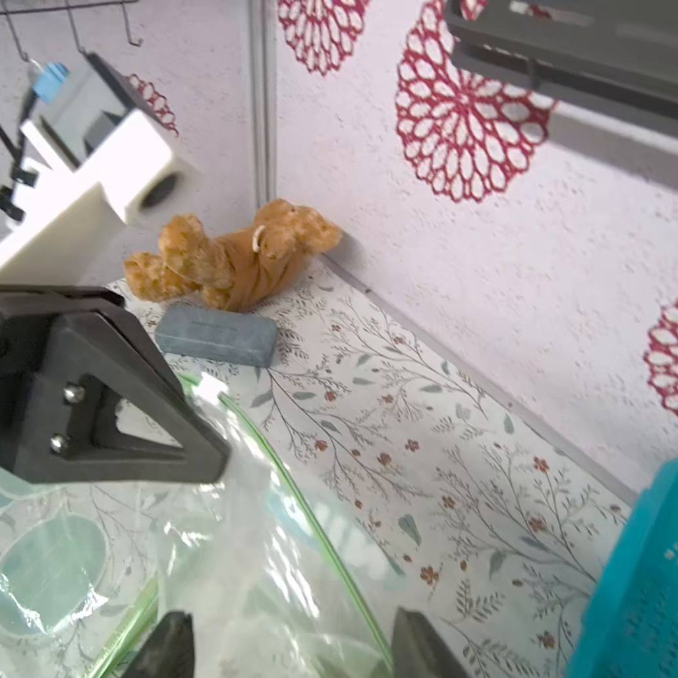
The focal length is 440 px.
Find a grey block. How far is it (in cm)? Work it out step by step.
Location: (204, 333)
Edge pixels: (158, 325), (275, 344)
Size in pixels = √((275 - 158)² + (344 - 325)²) = 119 px
Actual size ≈ 16.4 cm
Depth = focal length × actual size / size in pixels = 440 × 16.4 / 119 = 60.6 cm
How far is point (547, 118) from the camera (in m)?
0.45
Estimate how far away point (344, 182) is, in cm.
71.5
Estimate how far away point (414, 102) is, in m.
0.56
